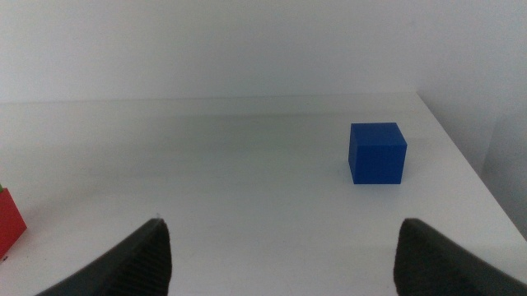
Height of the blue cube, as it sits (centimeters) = 5.6
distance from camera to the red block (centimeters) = 35.4
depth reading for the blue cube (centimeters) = 38.9
